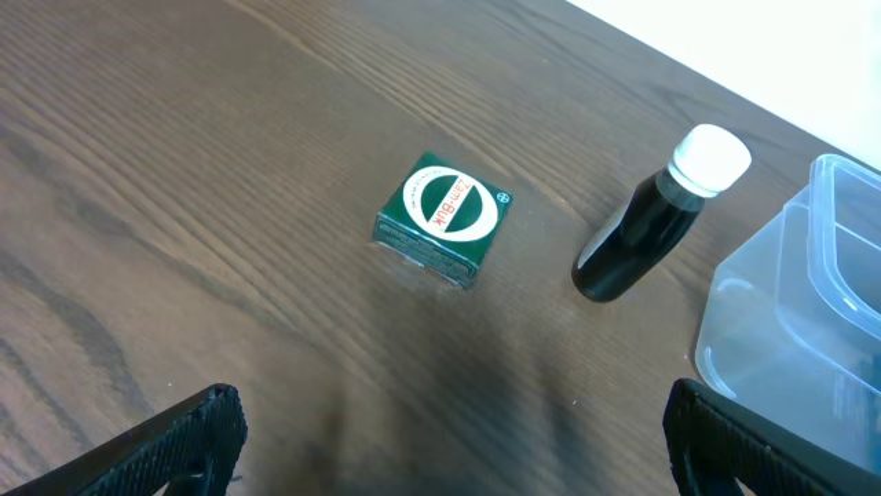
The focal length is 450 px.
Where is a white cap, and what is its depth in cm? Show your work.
Position in the image: (710, 156)
Edges: (683, 186), (734, 135)
Apparent span = sqrt((734 - 683)^2 + (186 - 135)^2) = 72 px
Real span: about 3.3 cm
Distance from the camera = focal length * real span / apparent span = 450 * 3.3 / 72 = 20.6 cm
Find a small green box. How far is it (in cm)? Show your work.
Position in the image: (442, 214)
Edges: (395, 192), (491, 242)
Apparent span = sqrt((491 - 395)^2 + (242 - 192)^2) = 108 px
Real span: about 6.0 cm
Distance from the camera = focal length * real span / apparent span = 450 * 6.0 / 108 = 25.0 cm
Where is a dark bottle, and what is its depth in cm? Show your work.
Position in the image: (650, 222)
Edges: (584, 294), (732, 134)
Apparent span = sqrt((732 - 584)^2 + (294 - 134)^2) = 218 px
Real span: about 11.6 cm
Distance from the camera = focal length * real span / apparent span = 450 * 11.6 / 218 = 23.9 cm
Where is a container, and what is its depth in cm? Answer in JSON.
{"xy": [788, 353], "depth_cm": 22.4}
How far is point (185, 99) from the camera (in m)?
0.287
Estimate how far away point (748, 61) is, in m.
0.501
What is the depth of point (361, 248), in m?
0.255
